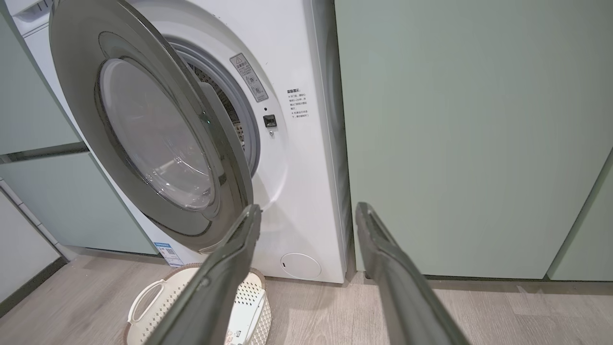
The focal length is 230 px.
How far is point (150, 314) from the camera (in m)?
0.533
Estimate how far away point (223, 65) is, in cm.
39.5
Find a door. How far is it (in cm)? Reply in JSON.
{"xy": [81, 96], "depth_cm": 43.6}
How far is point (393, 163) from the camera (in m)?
0.410
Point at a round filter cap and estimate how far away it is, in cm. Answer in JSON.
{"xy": [300, 266], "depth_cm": 61.4}
